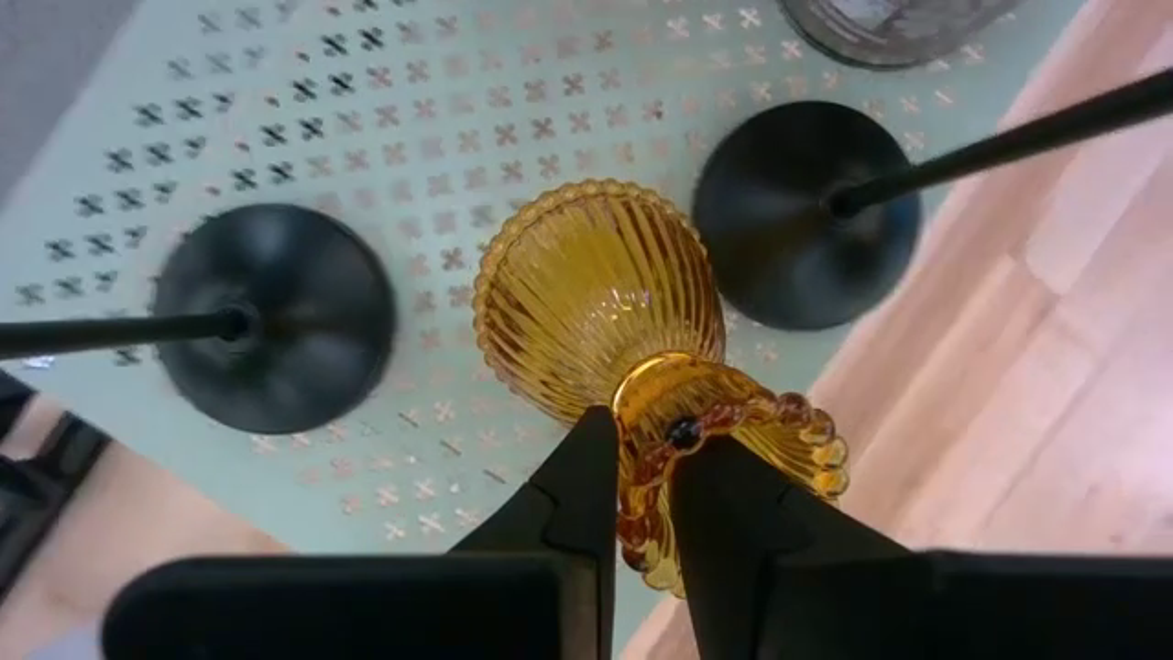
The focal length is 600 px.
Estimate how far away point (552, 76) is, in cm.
17.8
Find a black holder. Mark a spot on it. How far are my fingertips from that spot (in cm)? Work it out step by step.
Where the fingertips would meet: pixel (646, 439), depth ≈ 11.0 cm
Black holder: pixel (270, 327), depth ≈ 16.0 cm
Ahead = object depth − fingertip depth = 16.0 − 11.0 = 5.0 cm
Right of the fingertips ≈ -9.7 cm
Down from the fingertips ≈ -2.1 cm
Total distance = √(ahead² + right² + down²) = √(5.0² + (-9.7)² + (-2.1)²) = 11.1 cm
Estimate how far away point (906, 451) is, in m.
0.353
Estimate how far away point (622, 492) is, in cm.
9.1
